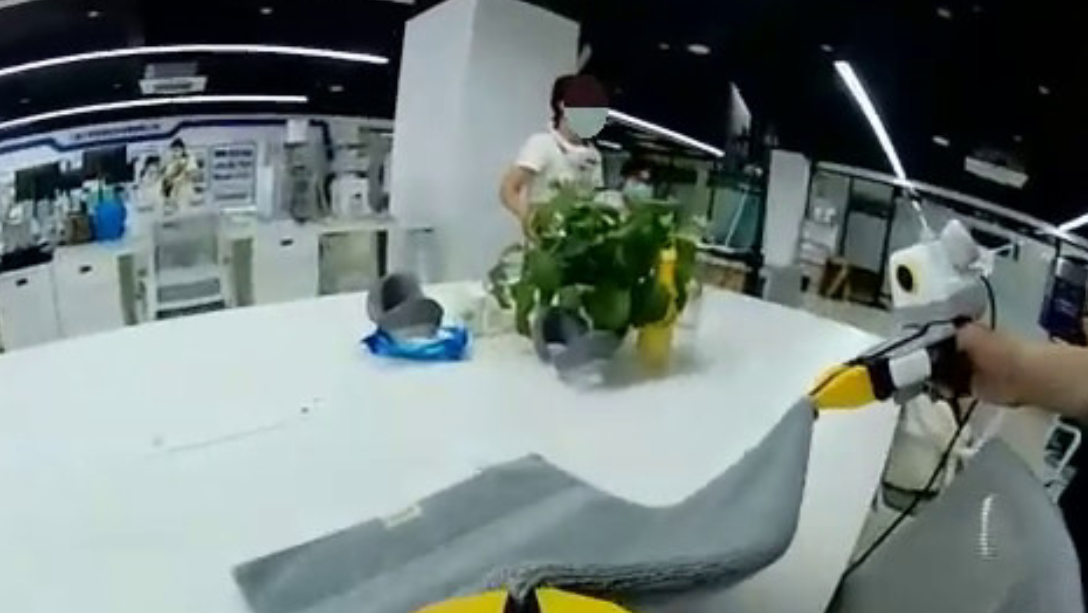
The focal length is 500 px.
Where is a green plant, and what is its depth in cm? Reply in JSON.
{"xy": [590, 258], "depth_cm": 80.6}
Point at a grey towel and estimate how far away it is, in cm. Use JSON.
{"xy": [518, 527], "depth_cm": 41.1}
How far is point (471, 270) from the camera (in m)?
3.53
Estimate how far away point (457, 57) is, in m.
3.10
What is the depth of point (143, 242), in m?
2.06
